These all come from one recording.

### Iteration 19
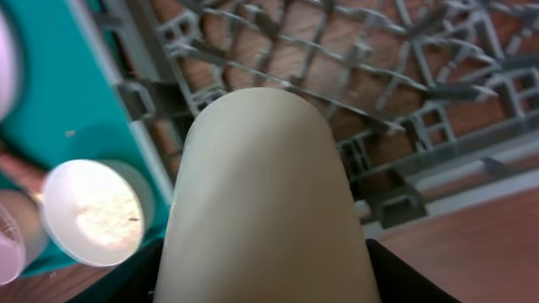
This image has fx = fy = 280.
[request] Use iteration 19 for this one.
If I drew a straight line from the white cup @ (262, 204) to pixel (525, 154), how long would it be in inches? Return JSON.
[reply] {"result_in": 8.7}

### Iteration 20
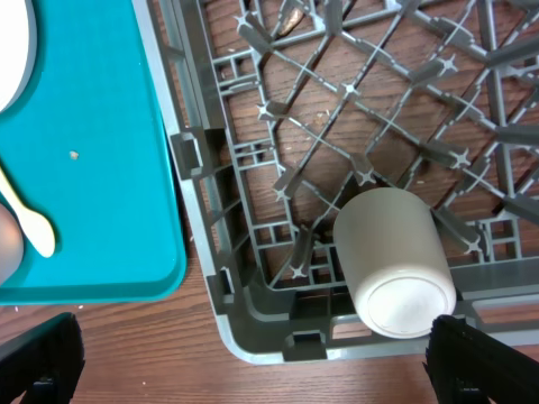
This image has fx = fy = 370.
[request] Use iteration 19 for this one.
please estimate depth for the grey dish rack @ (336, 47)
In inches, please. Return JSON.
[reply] {"result_in": 10.1}
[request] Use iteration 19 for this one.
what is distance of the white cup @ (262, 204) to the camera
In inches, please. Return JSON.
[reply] {"result_in": 2.9}

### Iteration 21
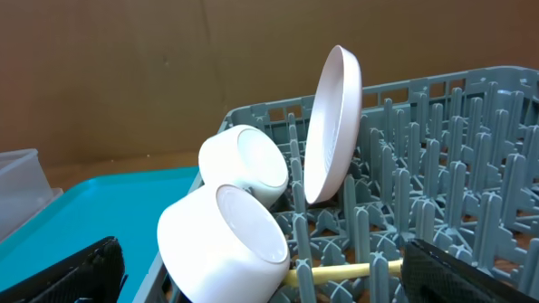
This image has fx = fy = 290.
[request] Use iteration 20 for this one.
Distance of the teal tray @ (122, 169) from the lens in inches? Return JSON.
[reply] {"result_in": 13.5}
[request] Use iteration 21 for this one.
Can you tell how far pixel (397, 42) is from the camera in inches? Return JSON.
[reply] {"result_in": 20.7}
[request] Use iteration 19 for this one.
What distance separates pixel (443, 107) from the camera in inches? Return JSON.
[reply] {"result_in": 9.6}
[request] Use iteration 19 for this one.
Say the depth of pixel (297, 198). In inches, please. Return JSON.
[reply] {"result_in": 3.0}
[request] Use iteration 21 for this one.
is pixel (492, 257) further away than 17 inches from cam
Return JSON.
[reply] {"result": false}
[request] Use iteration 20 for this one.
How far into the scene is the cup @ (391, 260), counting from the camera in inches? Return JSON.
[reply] {"result_in": 8.2}
